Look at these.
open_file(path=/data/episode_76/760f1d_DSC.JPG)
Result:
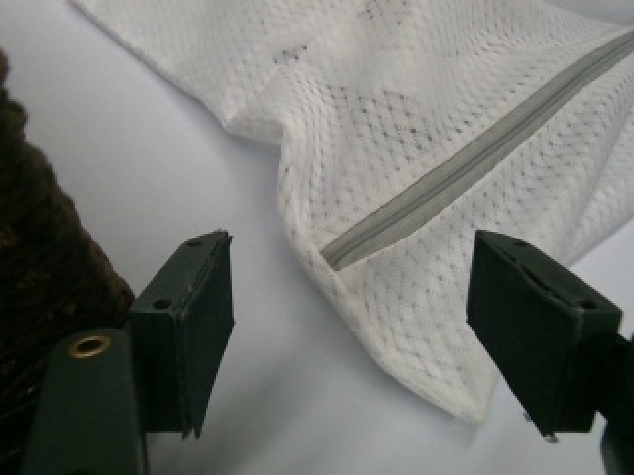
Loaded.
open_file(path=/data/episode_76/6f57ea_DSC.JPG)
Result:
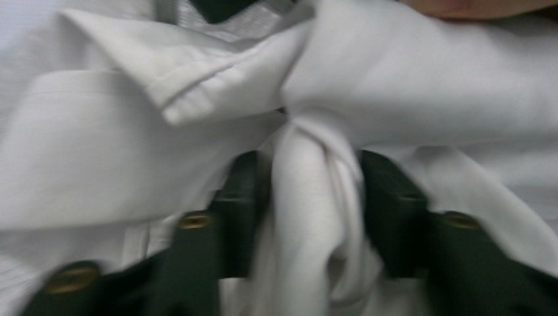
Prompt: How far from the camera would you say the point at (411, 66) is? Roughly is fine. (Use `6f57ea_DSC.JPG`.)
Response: Estimated at 9 centimeters.

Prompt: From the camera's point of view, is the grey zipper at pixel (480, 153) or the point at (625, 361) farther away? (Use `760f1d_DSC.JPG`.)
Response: Looks like the grey zipper at pixel (480, 153).

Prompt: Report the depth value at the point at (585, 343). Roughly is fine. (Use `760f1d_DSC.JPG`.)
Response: Roughly 7 centimeters from the viewpoint.

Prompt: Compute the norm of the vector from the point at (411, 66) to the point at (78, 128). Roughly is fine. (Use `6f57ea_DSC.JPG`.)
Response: I'd say 12 centimeters.

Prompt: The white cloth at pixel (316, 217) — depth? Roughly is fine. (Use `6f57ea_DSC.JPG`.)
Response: 8 centimeters, roughly.

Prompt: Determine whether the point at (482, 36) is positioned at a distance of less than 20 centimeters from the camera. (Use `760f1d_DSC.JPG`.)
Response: No

